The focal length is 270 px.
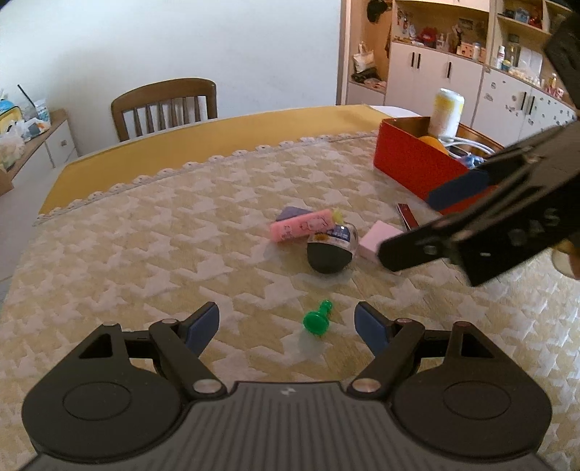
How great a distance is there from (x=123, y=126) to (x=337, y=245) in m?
1.092

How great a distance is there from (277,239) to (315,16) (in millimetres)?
1275

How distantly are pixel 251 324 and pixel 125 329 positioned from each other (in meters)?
0.094

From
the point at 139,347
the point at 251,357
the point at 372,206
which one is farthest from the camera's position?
the point at 372,206

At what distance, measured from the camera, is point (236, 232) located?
0.240 meters

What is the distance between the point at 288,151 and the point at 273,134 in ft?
0.228

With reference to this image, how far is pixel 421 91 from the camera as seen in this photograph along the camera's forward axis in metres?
1.906

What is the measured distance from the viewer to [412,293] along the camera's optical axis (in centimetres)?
19.0

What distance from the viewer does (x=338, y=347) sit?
0.161 metres

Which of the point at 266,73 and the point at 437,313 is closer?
the point at 437,313

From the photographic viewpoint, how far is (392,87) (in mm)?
2186

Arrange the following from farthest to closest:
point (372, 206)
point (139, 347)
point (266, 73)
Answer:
point (266, 73)
point (372, 206)
point (139, 347)

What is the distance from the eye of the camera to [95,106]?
79.2cm

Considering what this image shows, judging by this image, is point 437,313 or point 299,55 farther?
point 299,55

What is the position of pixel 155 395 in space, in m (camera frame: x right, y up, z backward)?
(-0.031, -0.036, -0.051)

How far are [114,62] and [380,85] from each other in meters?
2.542

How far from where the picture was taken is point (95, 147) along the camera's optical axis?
894 millimetres

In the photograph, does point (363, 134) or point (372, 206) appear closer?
point (372, 206)

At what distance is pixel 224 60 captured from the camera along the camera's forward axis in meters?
0.935

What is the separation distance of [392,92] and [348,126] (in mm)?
2346

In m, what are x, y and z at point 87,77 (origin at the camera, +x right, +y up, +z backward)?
(-0.781, 0.642, -0.695)

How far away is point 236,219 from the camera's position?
0.254 m

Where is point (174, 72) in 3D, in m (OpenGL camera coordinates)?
(-0.457, 0.685, -0.875)
